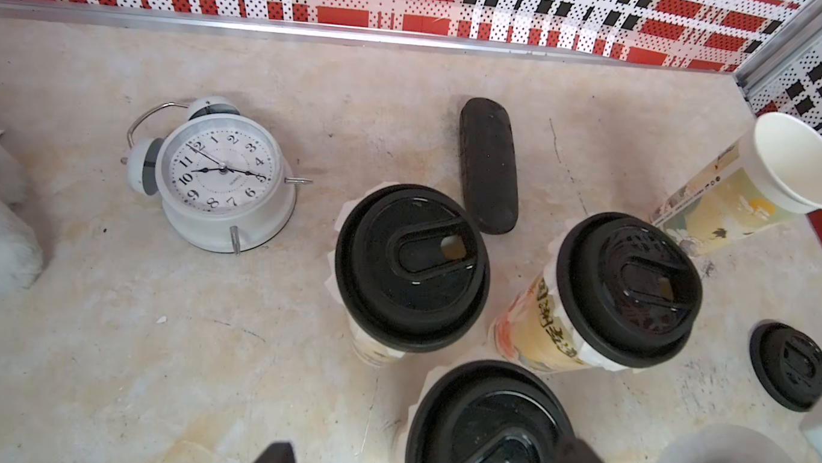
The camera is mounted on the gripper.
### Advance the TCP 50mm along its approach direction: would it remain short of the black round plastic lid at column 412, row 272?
yes

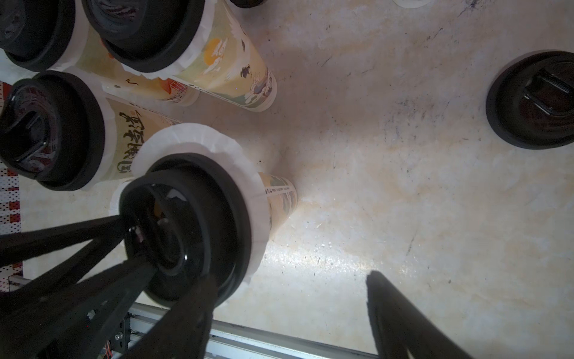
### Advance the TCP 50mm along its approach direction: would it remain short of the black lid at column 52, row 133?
yes

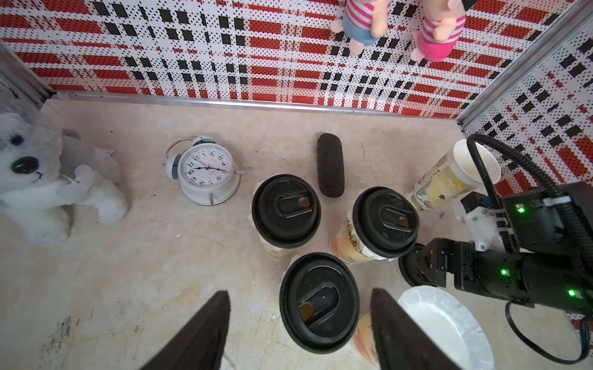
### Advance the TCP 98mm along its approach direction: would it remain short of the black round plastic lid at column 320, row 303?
no

